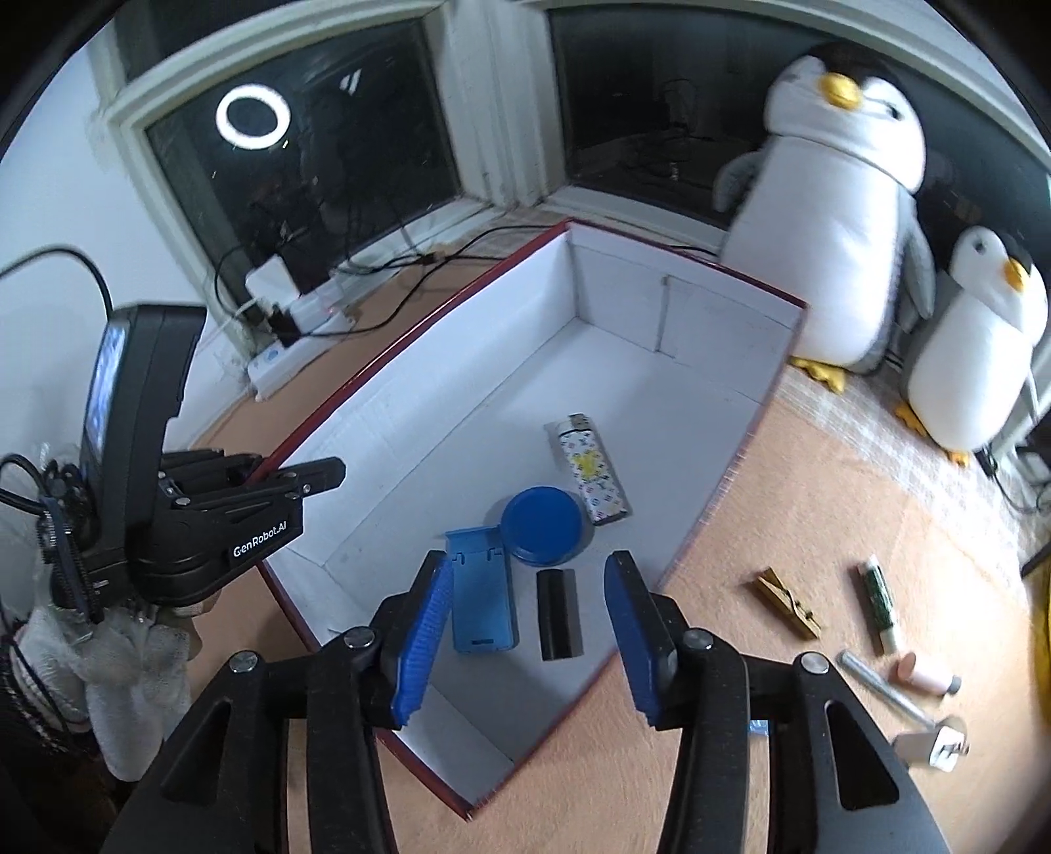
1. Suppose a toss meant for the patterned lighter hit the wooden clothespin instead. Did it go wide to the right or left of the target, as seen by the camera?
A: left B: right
B
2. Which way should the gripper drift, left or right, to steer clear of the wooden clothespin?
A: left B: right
A
